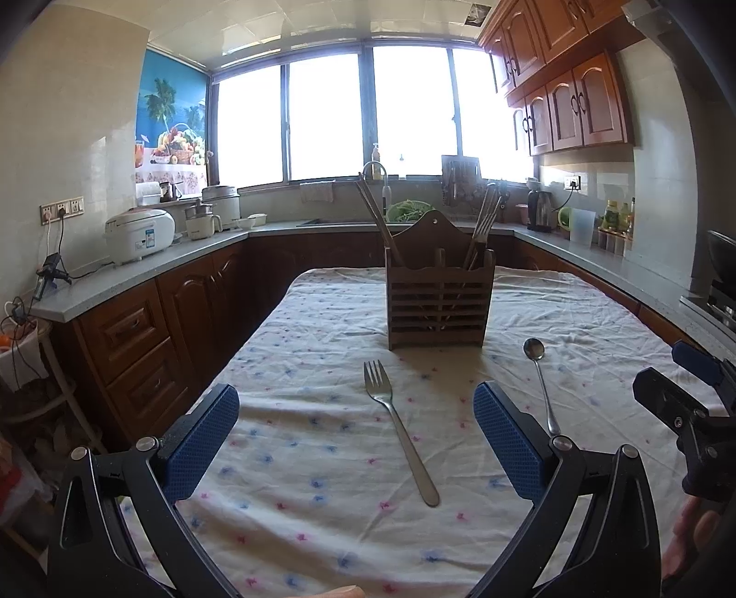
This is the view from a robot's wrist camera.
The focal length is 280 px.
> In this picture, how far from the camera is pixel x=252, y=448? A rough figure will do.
Depth: 9 in.
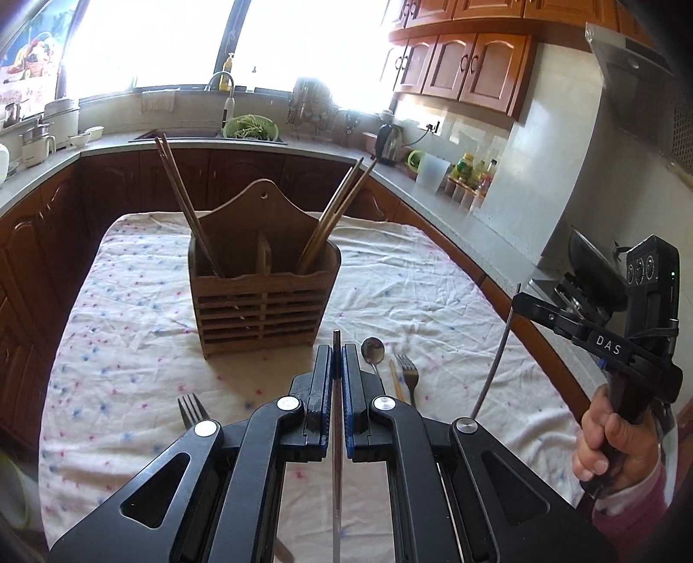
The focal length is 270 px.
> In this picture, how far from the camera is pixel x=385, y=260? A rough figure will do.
Depth: 22 in.
